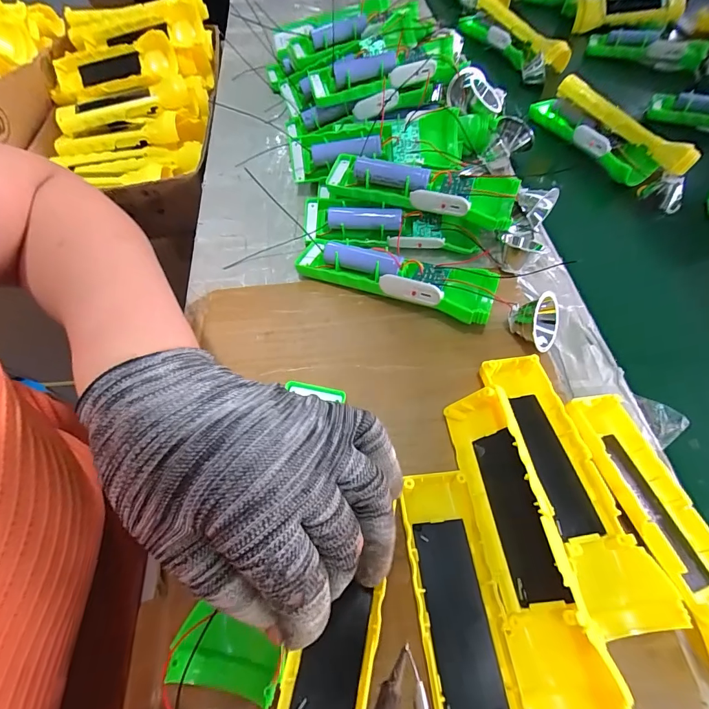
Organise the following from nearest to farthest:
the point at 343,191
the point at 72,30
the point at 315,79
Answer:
the point at 343,191
the point at 315,79
the point at 72,30

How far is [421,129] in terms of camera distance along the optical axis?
0.359 m

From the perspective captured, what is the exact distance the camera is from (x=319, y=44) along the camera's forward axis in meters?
0.435

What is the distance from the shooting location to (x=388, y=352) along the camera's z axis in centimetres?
29.2

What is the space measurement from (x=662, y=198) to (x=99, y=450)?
1.726ft

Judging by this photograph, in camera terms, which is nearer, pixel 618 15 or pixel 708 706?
pixel 708 706

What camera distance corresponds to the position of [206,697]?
0.617 ft

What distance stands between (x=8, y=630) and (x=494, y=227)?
1.226ft

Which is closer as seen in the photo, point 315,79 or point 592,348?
point 592,348

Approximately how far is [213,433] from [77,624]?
0.498 feet

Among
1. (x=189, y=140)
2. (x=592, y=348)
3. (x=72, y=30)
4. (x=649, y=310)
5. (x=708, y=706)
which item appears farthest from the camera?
(x=649, y=310)

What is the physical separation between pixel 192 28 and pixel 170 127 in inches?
6.98

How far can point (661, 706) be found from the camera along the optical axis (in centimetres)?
19.0

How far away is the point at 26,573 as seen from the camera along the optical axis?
166 millimetres

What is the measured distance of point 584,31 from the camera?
0.605 metres

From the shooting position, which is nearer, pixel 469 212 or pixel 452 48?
pixel 469 212

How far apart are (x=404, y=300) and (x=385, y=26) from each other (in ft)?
1.043

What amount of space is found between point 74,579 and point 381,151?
15.11 inches

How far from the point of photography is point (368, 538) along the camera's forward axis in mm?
182

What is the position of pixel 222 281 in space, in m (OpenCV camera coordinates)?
(-0.115, -0.064, 0.335)

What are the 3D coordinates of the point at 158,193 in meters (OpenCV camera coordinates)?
(-0.216, -0.179, 0.424)

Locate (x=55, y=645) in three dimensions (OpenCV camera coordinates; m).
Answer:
(-0.142, 0.138, 0.182)

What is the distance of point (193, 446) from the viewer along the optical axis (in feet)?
0.462
